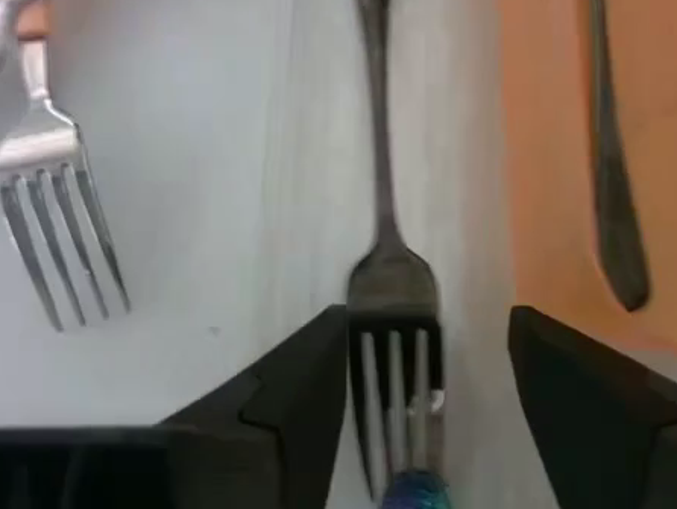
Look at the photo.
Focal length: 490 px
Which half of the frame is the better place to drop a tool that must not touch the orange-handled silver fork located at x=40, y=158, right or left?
right
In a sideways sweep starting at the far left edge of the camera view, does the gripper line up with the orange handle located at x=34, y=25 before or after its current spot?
before
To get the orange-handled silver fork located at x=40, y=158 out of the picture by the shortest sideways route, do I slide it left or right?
left
